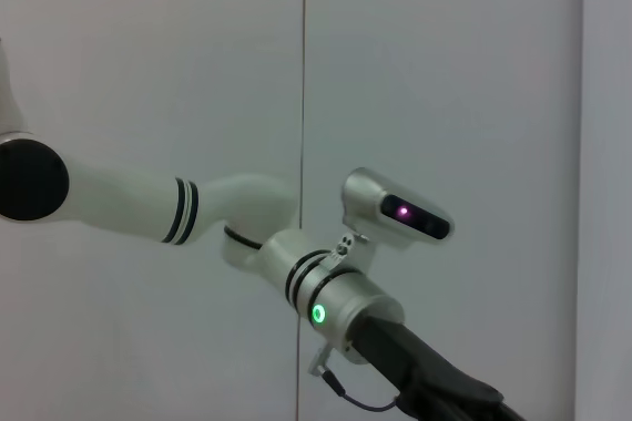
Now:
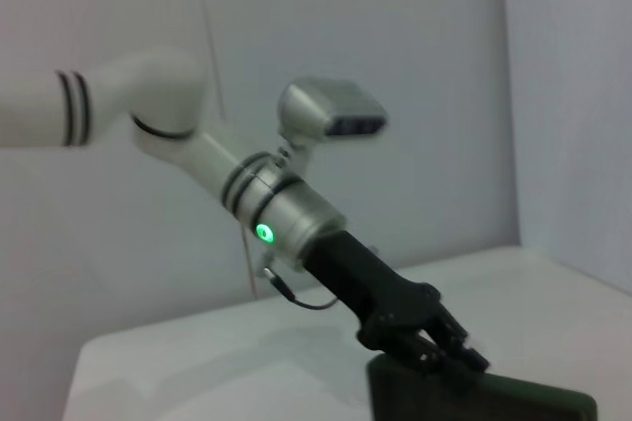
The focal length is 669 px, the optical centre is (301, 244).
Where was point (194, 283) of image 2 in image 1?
[241, 406]
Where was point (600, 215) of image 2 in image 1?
out of view
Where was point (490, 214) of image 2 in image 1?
[548, 394]
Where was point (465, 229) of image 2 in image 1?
[520, 405]
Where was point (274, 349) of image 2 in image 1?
out of view
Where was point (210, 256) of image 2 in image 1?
[261, 381]
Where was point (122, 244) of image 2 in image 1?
[181, 352]
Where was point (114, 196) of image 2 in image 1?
[186, 305]
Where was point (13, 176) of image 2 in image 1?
[99, 269]
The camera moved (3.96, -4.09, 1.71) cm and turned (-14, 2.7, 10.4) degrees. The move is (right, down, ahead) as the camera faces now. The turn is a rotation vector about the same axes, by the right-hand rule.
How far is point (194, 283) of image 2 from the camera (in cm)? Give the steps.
Match in image 1: (241, 406)
Lens distortion: small
With the camera's turn undone = (241, 406) rotated by (14, -2.7, -10.4) degrees = (226, 251)
Disparity in x = 226 - 194 = 32 px
Pixels from centre = 226 - 301 = -75 px
Depth = (focal length × move right - pixels from centre × move ahead) / disparity = (669 × 3.96 - (-75) × 1.71) / 32 = (2649.24 - (-128.25)) / 32 = 2777.49 / 32 = 86.8 cm
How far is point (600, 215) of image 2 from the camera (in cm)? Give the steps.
Match in image 1: out of view, so can't triangulate
Depth by eye ≈ 76.7 cm
